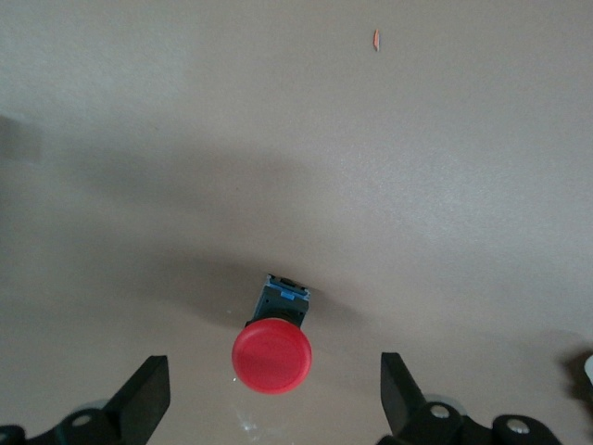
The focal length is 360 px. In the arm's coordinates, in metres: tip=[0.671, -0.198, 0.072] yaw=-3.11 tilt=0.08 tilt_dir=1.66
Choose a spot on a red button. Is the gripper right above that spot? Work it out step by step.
Red button: pixel (271, 357)
Spot straight below the gripper: (277, 356)
Offset right in the image ≈ -0.003 m
Offset up in the image ≈ -0.001 m
Image right, in the arm's axes = (cos(yaw), sin(yaw)) = (cos(-3.11), sin(-3.11)) = (-1.000, -0.032)
Image up, in the arm's axes = (-sin(yaw), cos(yaw)) = (0.032, -1.000)
Move = offset right * image right + offset up * image up = -0.003 * (-1.000, -0.032) + (-0.001) * (0.032, -1.000) = (0.003, 0.001) m
New position = tip + move = (0.671, -0.198) + (0.003, 0.001) = (0.674, -0.197) m
Distance to move = sqrt(0.003^2 + 0.001^2) = 0.003 m
Lined up (within 0.02 m)? 0.003 < 0.02, so yes
